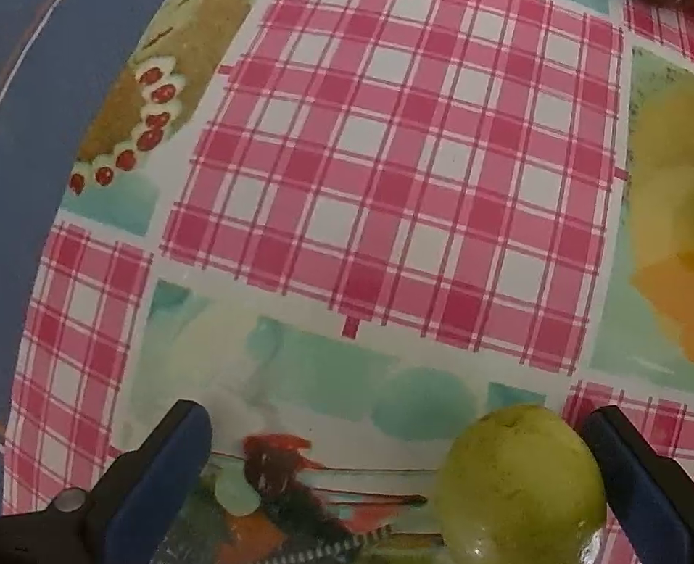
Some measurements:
Question: how much behind the spot at pixel (463, 489) is the spot at pixel (341, 203)
Answer: Around 0.040 metres

Question: I'd like the distance from the camera to the spot at pixel (648, 185).
Answer: Around 0.110 metres

Question: the spot at pixel (466, 58) further than 0.23 metres from cam
(yes/no)
Answer: No

Question: Seen from the camera, which is farther off, the spot at pixel (256, 120) or the spot at pixel (410, 504)?
Answer: The spot at pixel (256, 120)

Question: What's the depth of the spot at pixel (564, 28) in this frame?
Answer: Around 0.119 metres

Question: Measure the spot at pixel (256, 120) to the spot at pixel (466, 58), straight line.
Answer: Around 0.067 metres

